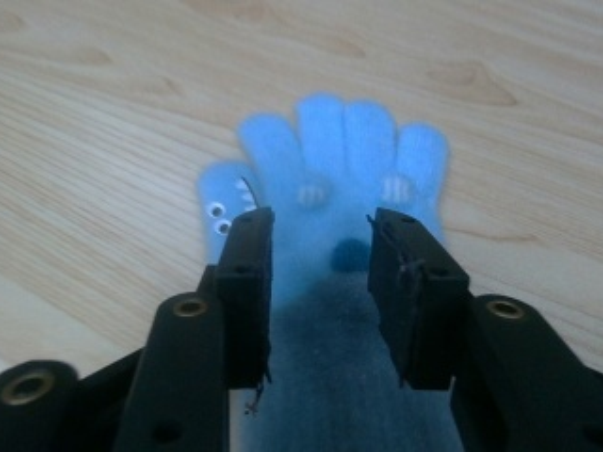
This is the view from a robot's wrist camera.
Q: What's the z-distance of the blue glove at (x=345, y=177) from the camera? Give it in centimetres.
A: 14 centimetres
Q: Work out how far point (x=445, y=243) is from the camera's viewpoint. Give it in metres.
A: 0.14 metres
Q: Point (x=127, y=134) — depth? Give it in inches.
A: 6 inches
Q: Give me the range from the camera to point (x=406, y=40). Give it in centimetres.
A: 19 centimetres
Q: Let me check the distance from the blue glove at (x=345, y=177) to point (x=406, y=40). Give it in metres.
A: 0.09 metres
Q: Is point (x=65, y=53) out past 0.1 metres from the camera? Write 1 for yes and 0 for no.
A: 1
